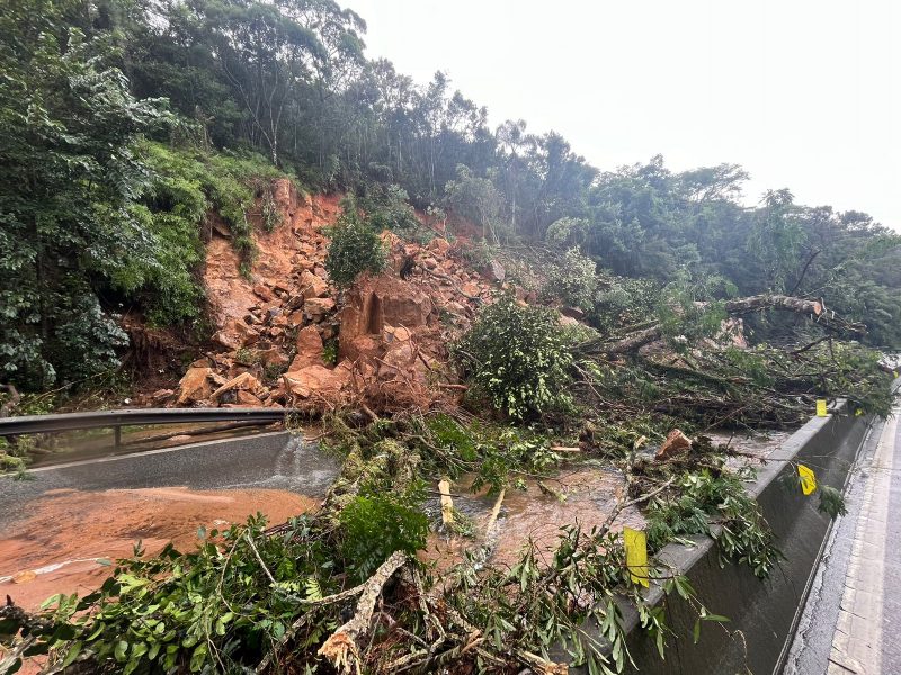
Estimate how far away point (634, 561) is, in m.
1.757
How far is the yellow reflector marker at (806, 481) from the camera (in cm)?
294.5
